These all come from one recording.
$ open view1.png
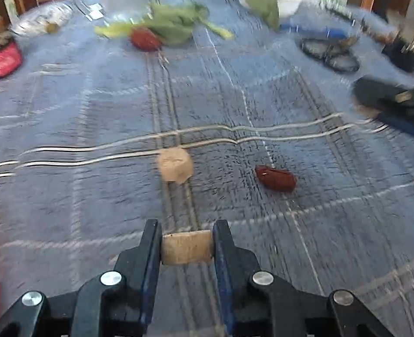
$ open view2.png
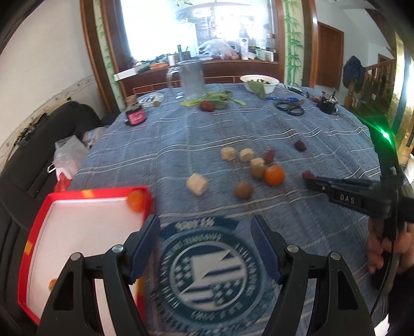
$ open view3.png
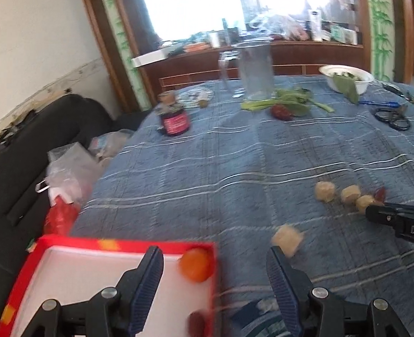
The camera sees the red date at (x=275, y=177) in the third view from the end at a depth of 19.3 cm.
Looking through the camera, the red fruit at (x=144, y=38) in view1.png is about 30.3 cm away.
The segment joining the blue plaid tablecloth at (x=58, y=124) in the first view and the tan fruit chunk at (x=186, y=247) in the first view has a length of 19.2 cm.
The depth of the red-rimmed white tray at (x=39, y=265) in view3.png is 22.2 cm.
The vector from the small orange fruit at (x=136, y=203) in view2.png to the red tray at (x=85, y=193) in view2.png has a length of 11.8 cm.
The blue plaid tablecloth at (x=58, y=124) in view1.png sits 22.6 cm from the camera.
